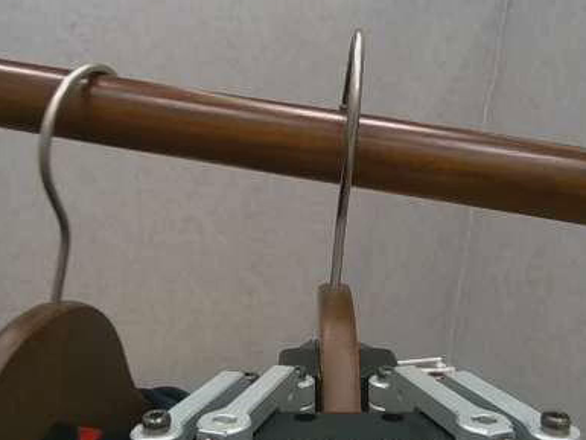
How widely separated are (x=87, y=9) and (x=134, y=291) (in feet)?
2.18

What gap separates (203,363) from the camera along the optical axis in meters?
1.48

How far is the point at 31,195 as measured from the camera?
1.40 metres

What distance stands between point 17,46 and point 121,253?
0.52 m

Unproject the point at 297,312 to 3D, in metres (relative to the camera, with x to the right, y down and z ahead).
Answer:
(0.013, 0.233, 1.507)

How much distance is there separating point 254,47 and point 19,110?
129.2 centimetres

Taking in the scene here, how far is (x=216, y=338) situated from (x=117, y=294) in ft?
0.87

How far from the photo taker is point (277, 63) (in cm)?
144.2

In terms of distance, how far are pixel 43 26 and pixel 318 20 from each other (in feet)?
2.07

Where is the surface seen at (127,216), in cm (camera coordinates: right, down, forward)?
(-39.5, -0.8, 143.9)

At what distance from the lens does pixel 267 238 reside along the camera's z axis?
1.50m

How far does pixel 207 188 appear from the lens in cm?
146.1

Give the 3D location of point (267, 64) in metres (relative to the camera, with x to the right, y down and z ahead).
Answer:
(-0.061, -0.374, 1.440)

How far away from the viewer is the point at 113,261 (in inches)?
57.00

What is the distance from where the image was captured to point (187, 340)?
1.49m

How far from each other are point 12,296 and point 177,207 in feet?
1.42

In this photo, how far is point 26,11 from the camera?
1.33m

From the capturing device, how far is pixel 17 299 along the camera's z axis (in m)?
1.42
